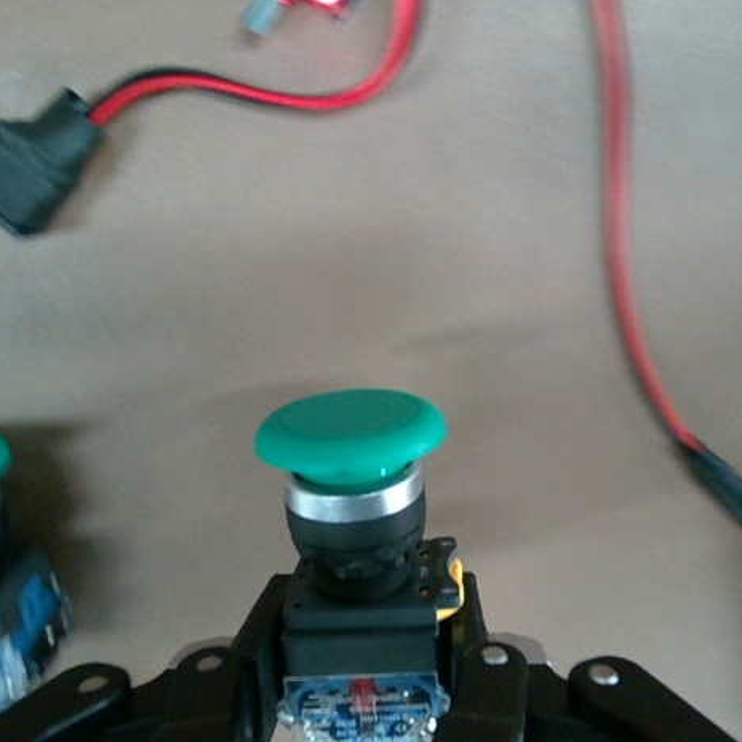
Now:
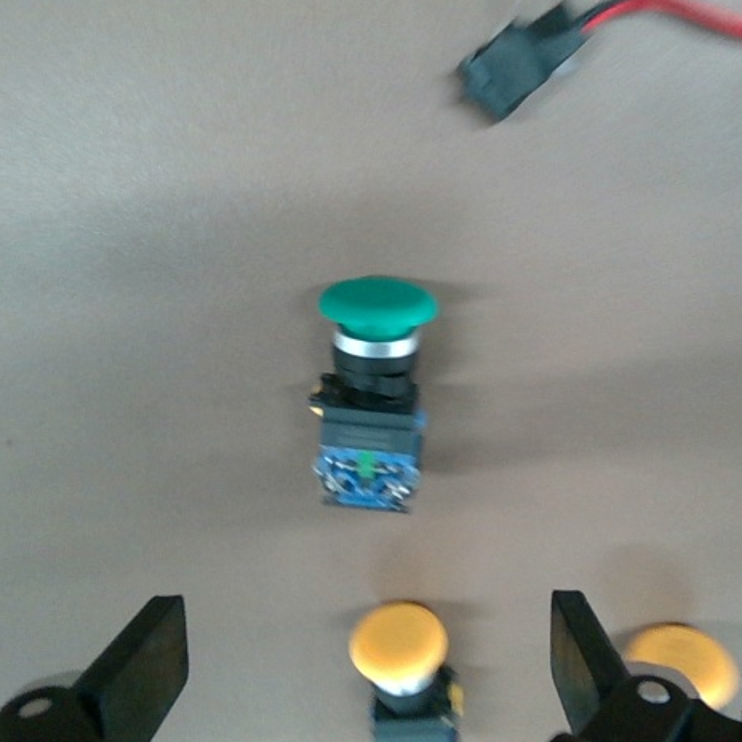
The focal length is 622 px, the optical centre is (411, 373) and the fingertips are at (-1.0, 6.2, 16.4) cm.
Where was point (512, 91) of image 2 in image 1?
[19, 201]
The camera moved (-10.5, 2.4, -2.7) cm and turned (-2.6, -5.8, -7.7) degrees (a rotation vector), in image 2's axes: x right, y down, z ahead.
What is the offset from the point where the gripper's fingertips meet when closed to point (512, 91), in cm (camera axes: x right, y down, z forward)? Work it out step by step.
Same point in image 1: (19, 201)
Lens distortion: small
With the camera's turn undone = (19, 201) rotated by (2.6, 5.8, 7.7) degrees = (123, 135)
Parallax in x = 123 - 512 = -389 px
Pixels from centre = 123 - 411 = -288 px
Depth = (focal length × move right - pixels from centre × move ahead) / parallax = (622 × (-10.5) - (-288) × (-2.7)) / (-389) = (-6531 - 777.6) / (-389) = -7308.6 / (-389) = 18.8 cm
Right of the camera = (x - centre x) × depth / focal length = (512 - 411) × 18.8 / 622 = 3.1 cm
Down from the camera = (y - centre y) × depth / focal length = (91 - 373) × 18.8 / 622 = -8.5 cm
From the fingertips = (right, down, depth) - fingertips = (3.1, -8.5, 18.8) - (-1.0, 6.2, 16.4) = (4.1, -14.7, 2.4) cm
Between the fingers? no
